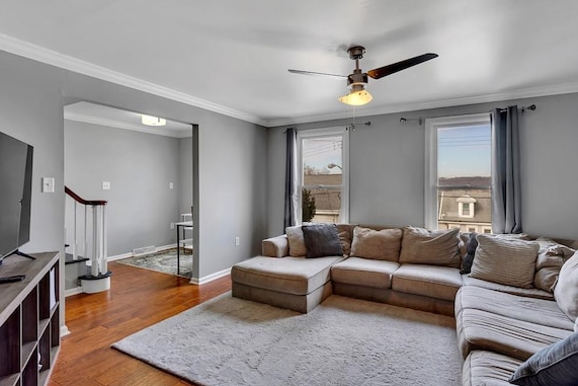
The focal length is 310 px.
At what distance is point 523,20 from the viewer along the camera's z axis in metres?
2.17

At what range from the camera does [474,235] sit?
3.58m

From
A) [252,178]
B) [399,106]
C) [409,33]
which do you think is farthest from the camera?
[252,178]

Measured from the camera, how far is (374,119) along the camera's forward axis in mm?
4635

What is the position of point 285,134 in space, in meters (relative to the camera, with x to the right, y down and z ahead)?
(-0.06, -1.00, 5.28)

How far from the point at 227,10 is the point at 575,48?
9.27 feet

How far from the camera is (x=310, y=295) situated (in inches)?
130

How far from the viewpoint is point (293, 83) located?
11.3 ft

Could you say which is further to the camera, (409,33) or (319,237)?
(319,237)

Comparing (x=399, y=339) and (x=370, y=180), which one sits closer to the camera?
(x=399, y=339)

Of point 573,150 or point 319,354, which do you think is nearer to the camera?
point 319,354

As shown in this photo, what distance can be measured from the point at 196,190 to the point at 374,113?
9.10 feet

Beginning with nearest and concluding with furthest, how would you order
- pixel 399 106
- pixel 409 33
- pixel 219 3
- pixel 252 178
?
pixel 219 3 < pixel 409 33 < pixel 399 106 < pixel 252 178

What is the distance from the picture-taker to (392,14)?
2059mm

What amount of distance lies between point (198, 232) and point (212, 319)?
1.40 metres

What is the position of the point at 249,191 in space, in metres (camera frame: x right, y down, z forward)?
(-0.66, -0.02, 5.14)

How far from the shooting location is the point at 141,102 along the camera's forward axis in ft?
11.2

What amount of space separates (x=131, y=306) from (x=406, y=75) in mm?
3850

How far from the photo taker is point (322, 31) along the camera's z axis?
7.49 feet

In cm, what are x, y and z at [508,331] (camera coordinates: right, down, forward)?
(135, 85, 198)

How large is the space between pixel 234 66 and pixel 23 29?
1602 millimetres

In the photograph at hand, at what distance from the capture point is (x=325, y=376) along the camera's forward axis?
2.21m

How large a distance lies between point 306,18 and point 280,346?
2.50 metres
